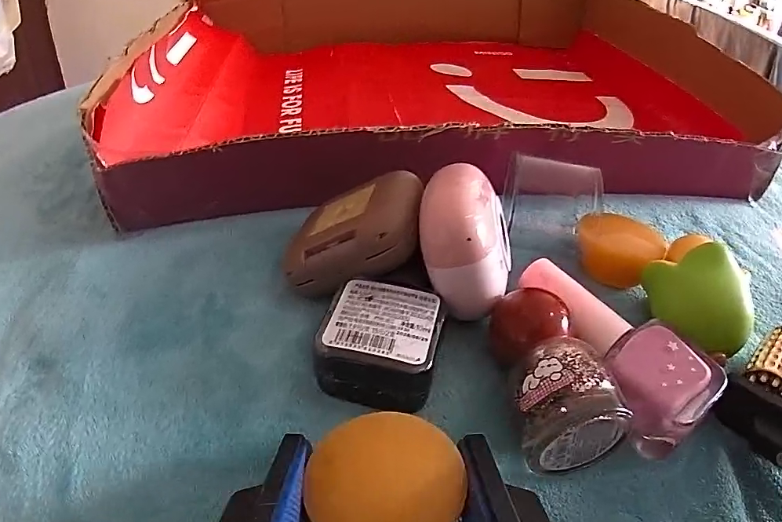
<question>Taking the top-left corner as the origin, which would have the minimum y pixel coordinate, the orange ball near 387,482 or the gold studded cylinder near 779,365? Format: JSON</question>
<answer>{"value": "the gold studded cylinder"}</answer>
<question>If a text caption were centered exactly between the orange ball and the gold studded cylinder near 779,365, on which side of the caption would the orange ball be: right or left? Format: JSON</question>
<answer>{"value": "left"}</answer>
<question>If rows were numbered upward starting from the bottom edge, which of the gold studded cylinder near 779,365 or the orange ball would be in a higher-numbered row? Format: JSON</question>
<answer>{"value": "the gold studded cylinder"}</answer>
<question>To swap the places of the gold studded cylinder near 779,365 and the orange ball, which way in the image must the orange ball move, right or left? Format: JSON</question>
<answer>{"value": "right"}</answer>
